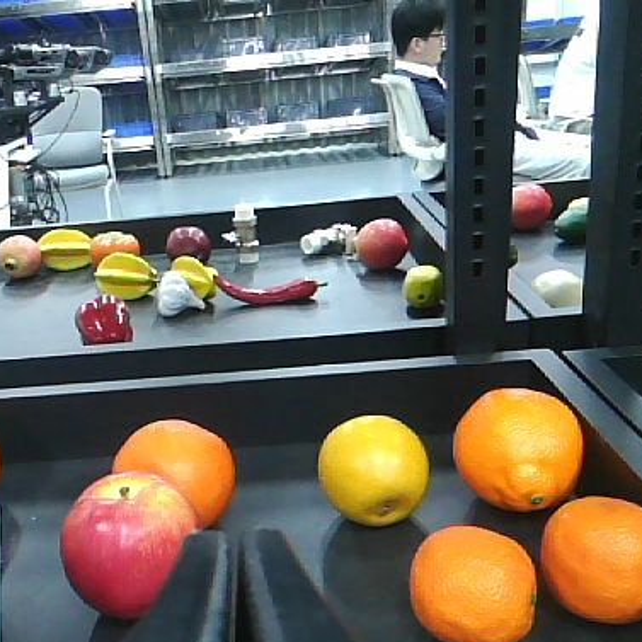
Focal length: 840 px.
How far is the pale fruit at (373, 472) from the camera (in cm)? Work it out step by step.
Actual span ≈ 8.3 cm
Edges: (373, 416), (373, 525)
Span in the image = 525 - 416 = 109 px
Distance = focal length · actual span / span in the image = 840 · 8.3 / 109 = 64.0 cm
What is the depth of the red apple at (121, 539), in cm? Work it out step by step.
Actual span ≈ 9.4 cm
Edges: (86, 600), (157, 477)
Span in the image = √((157 - 86)² + (600 - 477)²) = 142 px
Distance = focal length · actual span / span in the image = 840 · 9.4 / 142 = 55.6 cm
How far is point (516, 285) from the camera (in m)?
0.975
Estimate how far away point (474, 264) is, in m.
0.783
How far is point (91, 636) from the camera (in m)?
0.571
